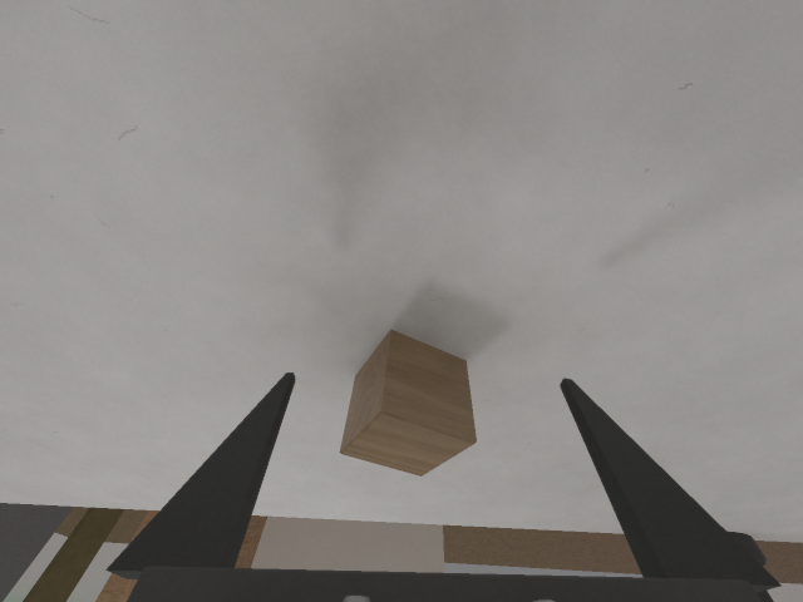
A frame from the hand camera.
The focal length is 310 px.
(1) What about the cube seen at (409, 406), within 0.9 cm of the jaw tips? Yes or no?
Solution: No
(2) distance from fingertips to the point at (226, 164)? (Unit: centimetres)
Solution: Around 10.1 cm to the point at (226, 164).
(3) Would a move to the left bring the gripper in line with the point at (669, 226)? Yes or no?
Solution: No
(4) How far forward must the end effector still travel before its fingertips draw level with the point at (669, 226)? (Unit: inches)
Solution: About 1.3 in, forward only.
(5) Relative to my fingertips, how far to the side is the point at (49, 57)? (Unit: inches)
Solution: Just about 4.3 in left.
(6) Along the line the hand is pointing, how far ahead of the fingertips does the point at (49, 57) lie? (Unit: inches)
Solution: 1.6 in forward.
